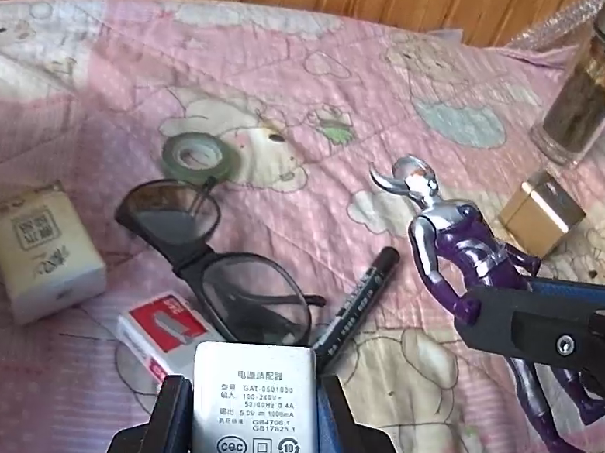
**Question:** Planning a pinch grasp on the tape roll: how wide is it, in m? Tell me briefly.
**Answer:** Around 0.051 m across.

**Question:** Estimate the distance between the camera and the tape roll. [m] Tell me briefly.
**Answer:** Approximately 0.328 m.

